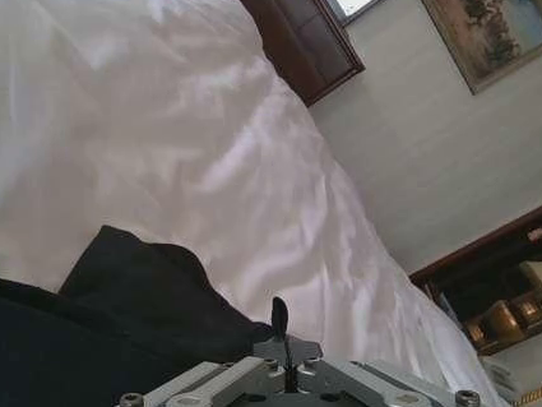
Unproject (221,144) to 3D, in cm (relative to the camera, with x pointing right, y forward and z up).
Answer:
(-6.2, 62.7, 7.2)

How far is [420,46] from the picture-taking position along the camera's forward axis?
3.261 m

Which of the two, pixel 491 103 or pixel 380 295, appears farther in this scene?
pixel 491 103

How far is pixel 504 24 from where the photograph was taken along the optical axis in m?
3.180

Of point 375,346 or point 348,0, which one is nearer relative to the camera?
point 375,346

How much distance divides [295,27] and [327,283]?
2.396 meters

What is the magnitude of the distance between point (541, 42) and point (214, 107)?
318.9 cm

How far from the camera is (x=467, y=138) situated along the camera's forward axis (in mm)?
3435

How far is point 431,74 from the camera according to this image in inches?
130.46

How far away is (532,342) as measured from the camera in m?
2.562

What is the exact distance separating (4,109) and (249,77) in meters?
0.801

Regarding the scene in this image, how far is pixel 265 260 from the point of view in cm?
55.6

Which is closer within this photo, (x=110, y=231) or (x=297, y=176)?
(x=110, y=231)

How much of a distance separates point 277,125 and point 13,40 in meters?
0.716

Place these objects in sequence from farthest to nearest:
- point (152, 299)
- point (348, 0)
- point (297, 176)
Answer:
point (348, 0), point (297, 176), point (152, 299)

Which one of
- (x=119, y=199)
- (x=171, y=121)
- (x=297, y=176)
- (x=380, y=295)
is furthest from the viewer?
(x=380, y=295)

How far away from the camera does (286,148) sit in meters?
0.922

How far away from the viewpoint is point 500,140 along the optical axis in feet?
11.230

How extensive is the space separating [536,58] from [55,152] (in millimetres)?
3543

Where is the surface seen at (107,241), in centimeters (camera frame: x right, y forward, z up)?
(-10.0, 30.5, -2.4)

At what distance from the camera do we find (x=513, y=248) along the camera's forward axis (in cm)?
348.7

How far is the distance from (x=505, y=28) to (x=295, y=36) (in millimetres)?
1365

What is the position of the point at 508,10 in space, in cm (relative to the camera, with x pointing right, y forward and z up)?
(143.7, 315.1, 116.4)
